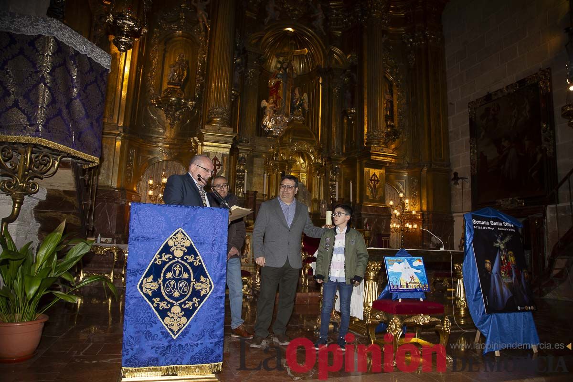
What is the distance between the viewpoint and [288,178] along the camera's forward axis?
3.78 m

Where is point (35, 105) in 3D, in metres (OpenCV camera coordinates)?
(-2.30, -0.79, 3.32)

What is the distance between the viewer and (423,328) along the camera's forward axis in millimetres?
4270

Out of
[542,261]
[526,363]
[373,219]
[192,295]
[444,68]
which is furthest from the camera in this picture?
[444,68]

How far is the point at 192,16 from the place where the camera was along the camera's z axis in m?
11.2

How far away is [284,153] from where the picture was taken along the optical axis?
1129 centimetres

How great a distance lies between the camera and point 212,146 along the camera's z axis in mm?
9109

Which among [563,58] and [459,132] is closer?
[563,58]

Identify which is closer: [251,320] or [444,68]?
[251,320]

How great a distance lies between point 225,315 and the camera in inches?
202

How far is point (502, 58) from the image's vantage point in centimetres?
1093

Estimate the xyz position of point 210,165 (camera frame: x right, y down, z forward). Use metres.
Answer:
(-0.66, -0.22, 3.17)

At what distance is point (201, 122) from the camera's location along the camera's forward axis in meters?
9.95

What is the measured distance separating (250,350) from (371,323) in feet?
4.07

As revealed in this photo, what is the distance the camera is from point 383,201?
1124 cm

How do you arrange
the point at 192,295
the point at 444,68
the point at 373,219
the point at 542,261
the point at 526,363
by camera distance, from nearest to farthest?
1. the point at 192,295
2. the point at 526,363
3. the point at 542,261
4. the point at 373,219
5. the point at 444,68

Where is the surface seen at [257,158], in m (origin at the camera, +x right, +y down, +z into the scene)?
(-0.89, -1.01, 11.15)

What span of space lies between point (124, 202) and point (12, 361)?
6.99m

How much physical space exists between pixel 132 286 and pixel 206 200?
1.04m

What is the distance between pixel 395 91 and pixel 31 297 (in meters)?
12.6

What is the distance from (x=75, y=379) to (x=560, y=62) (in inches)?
464

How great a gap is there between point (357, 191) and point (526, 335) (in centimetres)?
768
